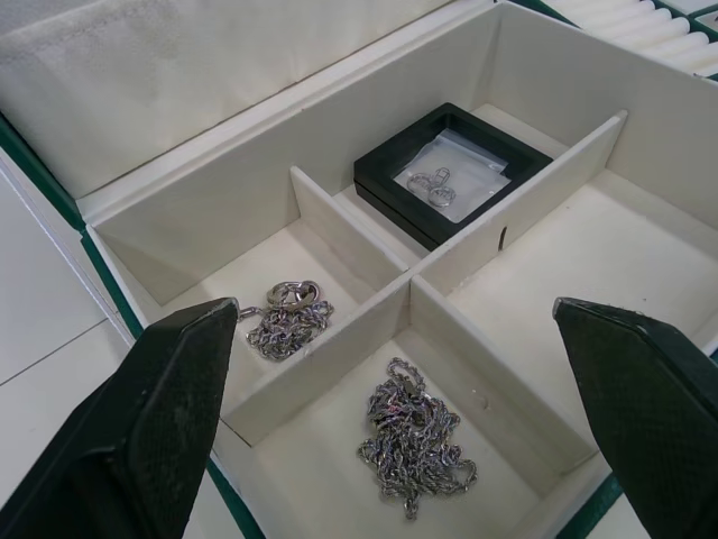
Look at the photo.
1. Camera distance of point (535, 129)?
9.6 inches
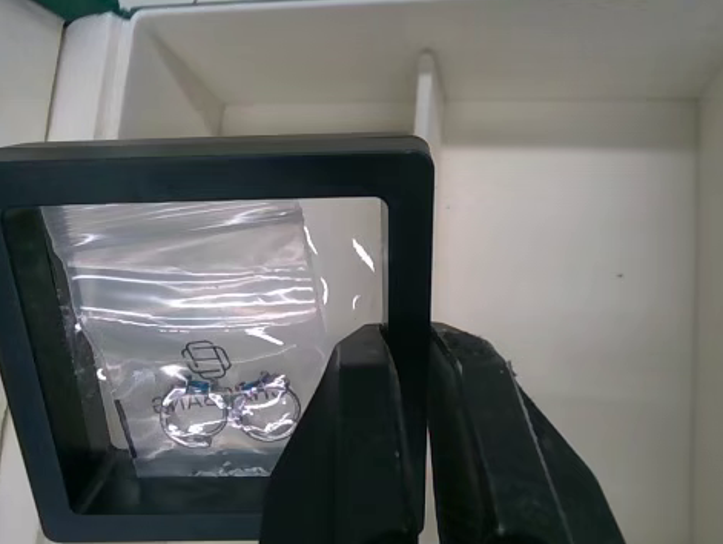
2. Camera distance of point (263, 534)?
2.4 inches
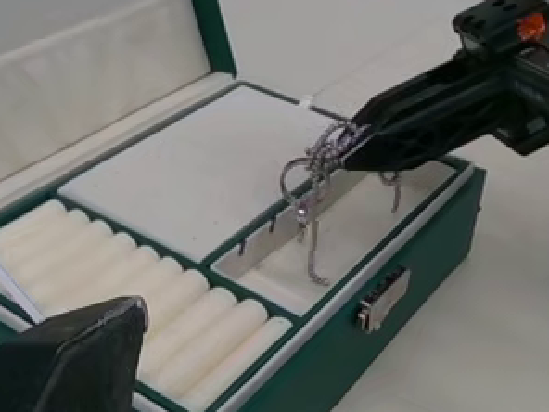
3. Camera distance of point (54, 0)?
15.0 inches
